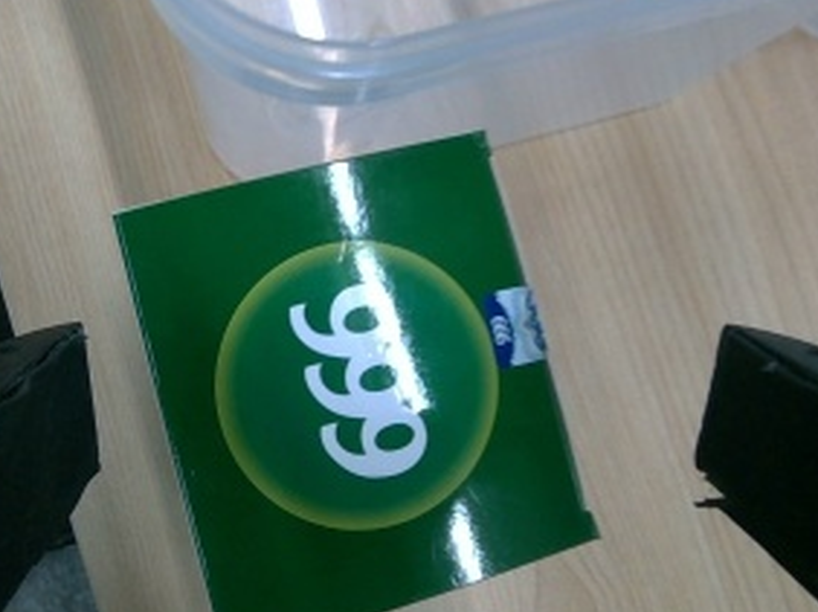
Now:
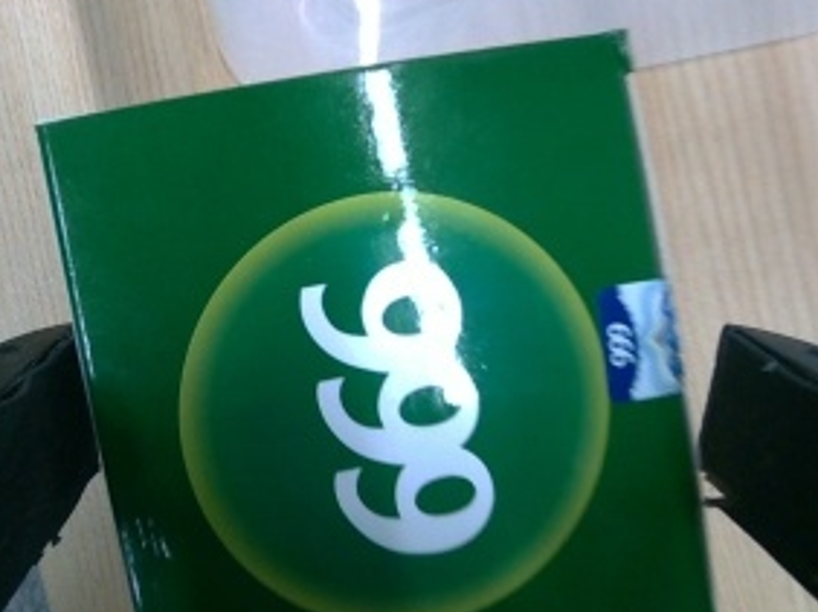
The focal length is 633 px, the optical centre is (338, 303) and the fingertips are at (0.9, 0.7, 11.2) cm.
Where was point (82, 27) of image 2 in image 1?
[102, 134]
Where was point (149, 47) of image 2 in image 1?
[154, 146]
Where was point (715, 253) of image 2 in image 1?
[604, 273]
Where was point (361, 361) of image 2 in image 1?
[332, 351]
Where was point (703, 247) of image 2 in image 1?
[594, 269]
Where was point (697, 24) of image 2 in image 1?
[571, 104]
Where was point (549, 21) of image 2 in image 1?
[461, 113]
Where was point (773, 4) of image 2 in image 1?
[625, 86]
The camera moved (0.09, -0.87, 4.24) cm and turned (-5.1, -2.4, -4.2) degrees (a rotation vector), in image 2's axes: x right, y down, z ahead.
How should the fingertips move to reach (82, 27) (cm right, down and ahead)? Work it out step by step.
In image 1: (102, 134)
Lens distortion: small
Without the rotation = (102, 134) rotated by (5.1, 2.4, 4.2) degrees = (141, 59)
Disparity in x = 141 - 82 = 59 px
Pixels from centre = 141 - 338 = -197 px
Depth = (focal length * move right - pixels from centre * move ahead) / disparity = (633 * 0.09 - (-197) * 4.24) / 59 = (56.97 - (-835.28)) / 59 = 892.25 / 59 = 15.1 cm
Right of the camera = (x - centre x) * depth / focal length = (82 - 338) * 15.1 / 633 = -6.1 cm
Down from the camera = (y - centre y) * depth / focal length = (27 - 303) * 15.1 / 633 = -6.6 cm
Offset = (right, down, depth) - fingertips = (-6.1, -6.6, 15.1) - (0.9, 0.7, 11.2) = (-7.0, -7.3, 3.9) cm
Between the fingers? no
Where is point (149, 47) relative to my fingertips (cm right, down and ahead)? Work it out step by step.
In image 1: (154, 146)
Lens distortion: small
Without the rotation = (154, 146) rotated by (5.1, 2.4, 4.2) degrees = (192, 74)
Disparity in x = 192 - 149 = 43 px
Pixels from centre = 192 - 338 = -146 px
Depth = (focal length * move right - pixels from centre * move ahead) / disparity = (633 * 0.09 - (-146) * 4.24) / 43 = (56.97 - (-619.04)) / 43 = 676.01 / 43 = 15.7 cm
Right of the camera = (x - centre x) * depth / focal length = (149 - 338) * 15.7 / 633 = -4.7 cm
Down from the camera = (y - centre y) * depth / focal length = (47 - 303) * 15.7 / 633 = -6.3 cm
Offset = (right, down, depth) - fingertips = (-4.7, -6.3, 15.7) - (0.9, 0.7, 11.2) = (-5.6, -7.0, 4.5) cm
Between the fingers? no
